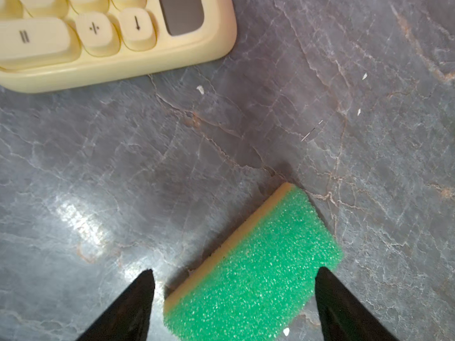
Prompt: How big a vertical shift, in the end effector's frame, aims the gripper at the calculator at [66, 38]?
A: 9.1 cm up
B: 9.1 cm down
Response: A

